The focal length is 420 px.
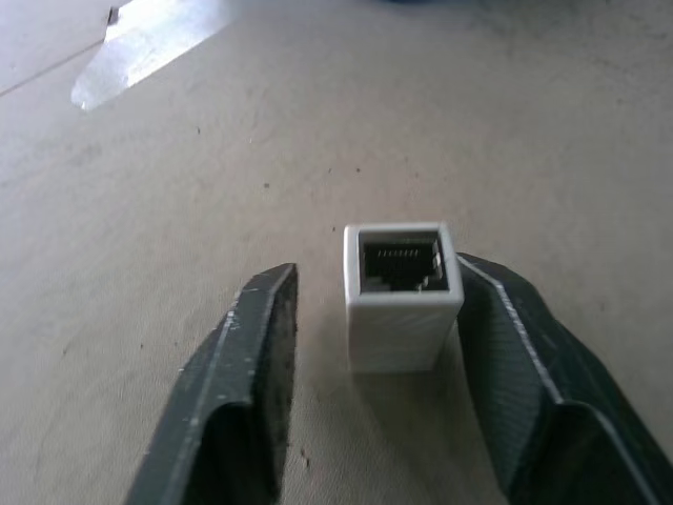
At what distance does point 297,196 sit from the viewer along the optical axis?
130 millimetres

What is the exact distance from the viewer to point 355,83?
0.16m

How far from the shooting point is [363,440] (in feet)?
0.29

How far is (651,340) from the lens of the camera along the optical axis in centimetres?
9.6

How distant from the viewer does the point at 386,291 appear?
0.09m

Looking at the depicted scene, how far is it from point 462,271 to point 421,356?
0.02 meters

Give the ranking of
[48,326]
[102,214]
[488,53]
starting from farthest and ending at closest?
[488,53]
[102,214]
[48,326]

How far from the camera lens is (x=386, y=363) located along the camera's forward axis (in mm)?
92

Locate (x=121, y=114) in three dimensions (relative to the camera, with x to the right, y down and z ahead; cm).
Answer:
(-8.4, -5.5, 16.2)

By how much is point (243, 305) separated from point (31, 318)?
73mm

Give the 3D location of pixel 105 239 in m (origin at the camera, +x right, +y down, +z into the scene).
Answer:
(-0.070, -0.004, 0.126)

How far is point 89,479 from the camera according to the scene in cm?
8.9

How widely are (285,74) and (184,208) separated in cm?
7.4

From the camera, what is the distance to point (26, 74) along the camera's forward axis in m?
0.18

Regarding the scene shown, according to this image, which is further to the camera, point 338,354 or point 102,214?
point 102,214

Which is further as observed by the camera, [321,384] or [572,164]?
[572,164]

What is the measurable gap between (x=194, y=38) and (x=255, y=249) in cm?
12.7

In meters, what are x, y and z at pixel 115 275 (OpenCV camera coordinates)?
(-0.063, 0.006, 0.118)

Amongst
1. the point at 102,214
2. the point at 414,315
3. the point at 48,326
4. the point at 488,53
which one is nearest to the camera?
the point at 414,315

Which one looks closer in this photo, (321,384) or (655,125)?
(321,384)

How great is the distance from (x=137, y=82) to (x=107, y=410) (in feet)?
0.45

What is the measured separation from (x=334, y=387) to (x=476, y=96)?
116mm

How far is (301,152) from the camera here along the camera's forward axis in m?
0.14
